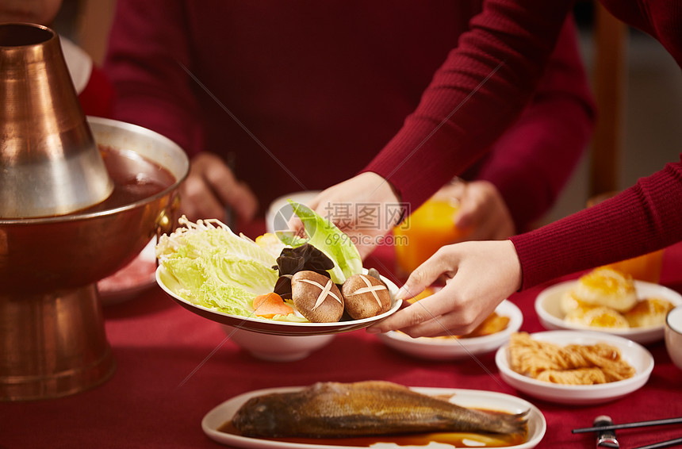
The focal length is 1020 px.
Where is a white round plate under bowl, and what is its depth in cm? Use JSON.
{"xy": [266, 322], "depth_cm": 90.9}
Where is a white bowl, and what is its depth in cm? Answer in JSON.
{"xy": [580, 391], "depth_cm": 103.4}
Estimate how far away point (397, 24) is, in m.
1.46
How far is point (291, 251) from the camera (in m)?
0.96
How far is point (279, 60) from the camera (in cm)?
153.3
